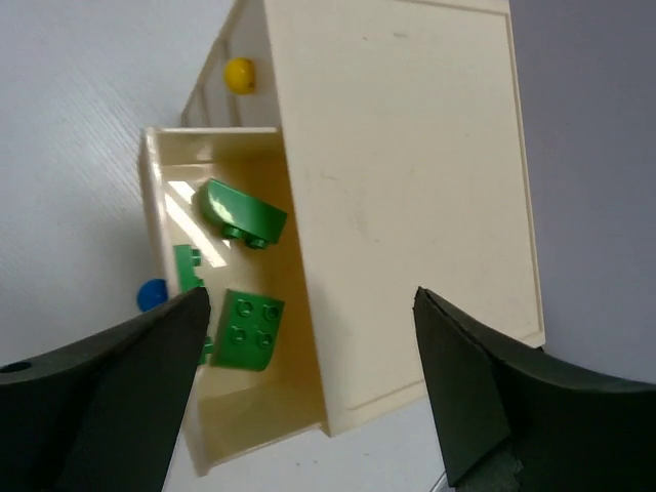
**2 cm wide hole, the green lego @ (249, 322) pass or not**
no

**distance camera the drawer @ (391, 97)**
21.4 cm.

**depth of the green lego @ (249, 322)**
Around 22.9 cm.

